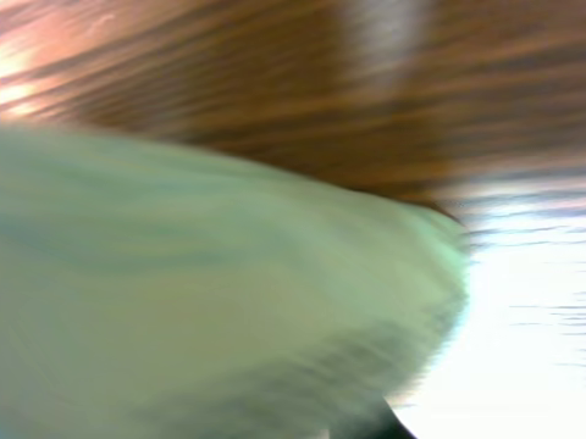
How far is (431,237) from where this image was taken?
3.09 inches

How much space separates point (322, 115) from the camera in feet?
0.236

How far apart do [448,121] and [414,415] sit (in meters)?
0.094

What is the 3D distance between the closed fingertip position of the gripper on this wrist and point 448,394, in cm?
4.4

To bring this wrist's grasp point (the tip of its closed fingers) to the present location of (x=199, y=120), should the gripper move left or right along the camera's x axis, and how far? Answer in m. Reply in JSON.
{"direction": "left", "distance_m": 0.023}

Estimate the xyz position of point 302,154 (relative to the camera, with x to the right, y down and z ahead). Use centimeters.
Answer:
(0.2, -1.3, 7.8)

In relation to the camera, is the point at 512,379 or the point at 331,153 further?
the point at 512,379

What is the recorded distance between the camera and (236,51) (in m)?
0.070

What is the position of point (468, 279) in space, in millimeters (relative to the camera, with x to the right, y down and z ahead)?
(38, 13, 84)

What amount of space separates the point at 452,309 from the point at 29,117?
0.106 meters

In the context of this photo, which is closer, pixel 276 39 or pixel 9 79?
pixel 276 39

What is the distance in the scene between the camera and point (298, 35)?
65mm

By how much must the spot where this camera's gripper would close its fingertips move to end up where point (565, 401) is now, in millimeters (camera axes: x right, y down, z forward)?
(66, 12, 2)

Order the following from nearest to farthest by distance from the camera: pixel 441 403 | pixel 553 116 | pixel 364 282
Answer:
1. pixel 553 116
2. pixel 364 282
3. pixel 441 403

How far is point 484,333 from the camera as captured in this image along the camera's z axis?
9.2 centimetres

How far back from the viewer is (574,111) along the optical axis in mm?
59

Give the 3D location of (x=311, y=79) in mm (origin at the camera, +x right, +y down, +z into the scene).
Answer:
(3, -24, 69)

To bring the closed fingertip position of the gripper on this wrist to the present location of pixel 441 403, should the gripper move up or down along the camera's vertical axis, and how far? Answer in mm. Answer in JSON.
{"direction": "down", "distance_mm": 19}

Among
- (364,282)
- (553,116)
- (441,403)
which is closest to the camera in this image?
(553,116)

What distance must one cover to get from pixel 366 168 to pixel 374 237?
14 mm

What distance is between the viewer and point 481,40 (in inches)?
2.27

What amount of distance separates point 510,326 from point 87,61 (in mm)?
107

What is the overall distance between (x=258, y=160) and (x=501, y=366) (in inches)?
3.08

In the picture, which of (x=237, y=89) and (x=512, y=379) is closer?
(x=237, y=89)

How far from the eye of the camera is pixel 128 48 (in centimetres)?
7.5

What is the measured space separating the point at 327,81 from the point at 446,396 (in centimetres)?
9.3

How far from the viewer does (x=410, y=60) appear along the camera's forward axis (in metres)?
0.062
